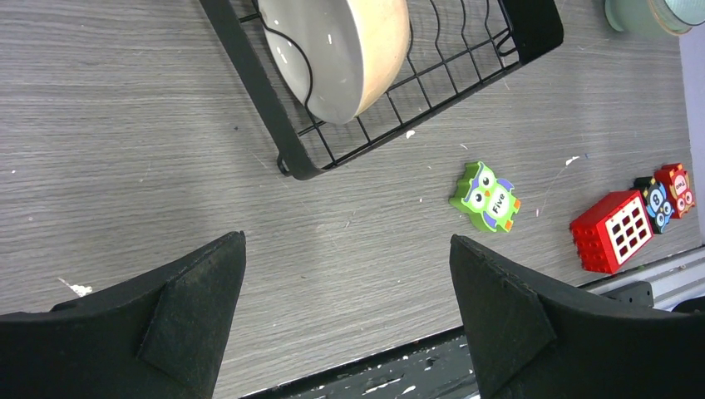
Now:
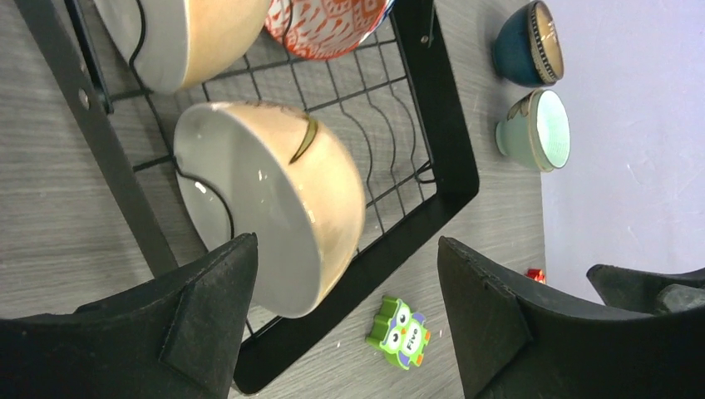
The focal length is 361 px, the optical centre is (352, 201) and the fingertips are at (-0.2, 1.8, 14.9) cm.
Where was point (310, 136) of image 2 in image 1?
out of view
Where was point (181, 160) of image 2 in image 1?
[265, 15]
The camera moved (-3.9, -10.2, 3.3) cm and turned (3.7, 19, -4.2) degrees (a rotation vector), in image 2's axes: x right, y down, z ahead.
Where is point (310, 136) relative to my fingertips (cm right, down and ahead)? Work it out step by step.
Match in image 1: out of view, so can't triangulate
Estimated depth ≈ 15.7 cm
Right of the camera = (x - centre x) · depth / focal length = (310 - 352) · 15.7 / 361 = -1.8 cm
Down from the camera = (y - centre y) · depth / focal length = (136 - 201) · 15.7 / 361 = -2.8 cm
From the fingertips = (right, down, depth) - fingertips = (-1.8, -2.8, 15.7) - (-0.2, 1.8, 14.9) = (-1.6, -4.6, 0.8) cm
Would closing now pinch that exact spot? no
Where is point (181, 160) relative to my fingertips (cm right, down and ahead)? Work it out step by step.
Match in image 1: (265, 15)
Lens distortion: small
With the camera's turn undone = (265, 15) rotated by (-3.7, -19, 4.2) degrees = (143, 9)
Parallax in y = 9 - 160 = -151 px
Pixels from centre = 9 - 201 = -192 px
Depth = (focal length · move down - pixels from centre · move ahead) / parallax = (361 · (-10.2) - (-192) · 3.3) / (-151) = (-3682.2 - (-633.6)) / (-151) = -3048.6 / (-151) = 20.2 cm
Right of the camera = (x - centre x) · depth / focal length = (181 - 352) · 20.2 / 361 = -9.6 cm
Down from the camera = (y - centre y) · depth / focal length = (160 - 201) · 20.2 / 361 = -2.3 cm
From the fingertips = (right, down, depth) - fingertips = (-9.6, -2.3, 20.2) - (-0.2, 1.8, 14.9) = (-9.4, -4.1, 5.3) cm
Would closing now pinch that exact spot? no
